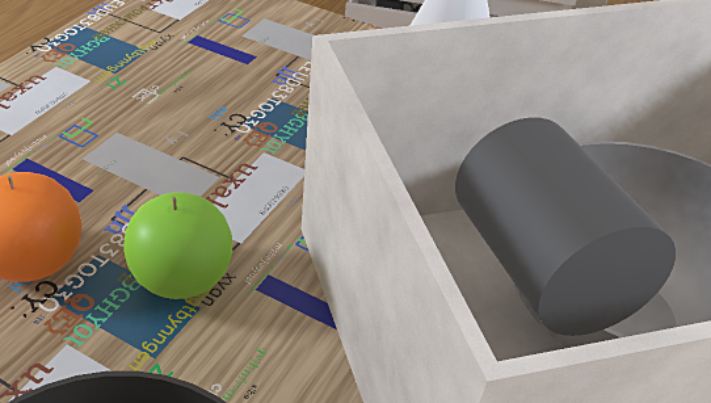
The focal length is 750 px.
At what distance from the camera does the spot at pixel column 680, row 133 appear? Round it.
0.63 m
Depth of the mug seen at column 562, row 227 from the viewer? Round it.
0.36 m
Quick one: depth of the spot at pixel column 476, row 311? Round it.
0.54 m
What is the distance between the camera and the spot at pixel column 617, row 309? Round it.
0.39 m
